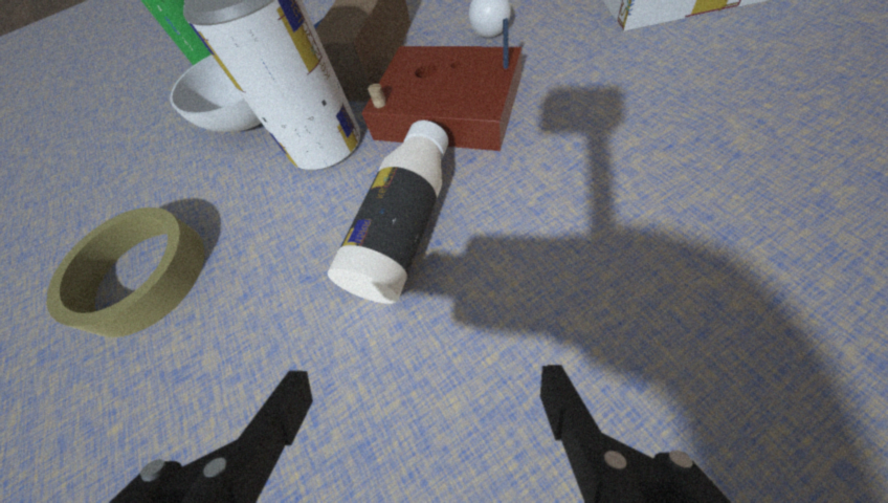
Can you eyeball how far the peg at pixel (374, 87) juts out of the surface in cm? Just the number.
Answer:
1.4
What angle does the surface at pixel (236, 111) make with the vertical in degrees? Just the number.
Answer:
5
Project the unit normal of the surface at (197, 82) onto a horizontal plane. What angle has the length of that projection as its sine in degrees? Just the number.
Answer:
78
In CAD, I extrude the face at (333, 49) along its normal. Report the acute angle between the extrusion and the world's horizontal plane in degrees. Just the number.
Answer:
0
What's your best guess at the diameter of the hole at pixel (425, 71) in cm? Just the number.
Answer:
1.8
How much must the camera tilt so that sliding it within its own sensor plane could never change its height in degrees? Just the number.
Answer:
32
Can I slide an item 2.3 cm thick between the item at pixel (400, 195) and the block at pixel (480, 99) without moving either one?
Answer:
No.
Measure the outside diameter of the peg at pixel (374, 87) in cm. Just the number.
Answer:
1.0
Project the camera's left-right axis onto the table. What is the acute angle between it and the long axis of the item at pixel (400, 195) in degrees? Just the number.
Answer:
73
